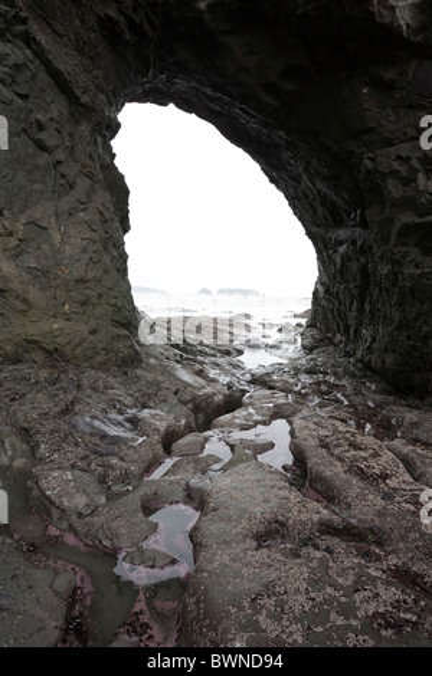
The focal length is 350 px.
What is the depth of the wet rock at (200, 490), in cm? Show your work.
Opposite edges: (199, 476), (199, 509)
Physical size ≈ 33.4 cm
Size in pixels = 509 − 476 = 33 px
Distance = focal length × physical size ÷ size in pixels = 350 × 33.4 ÷ 33 = 354.2 cm
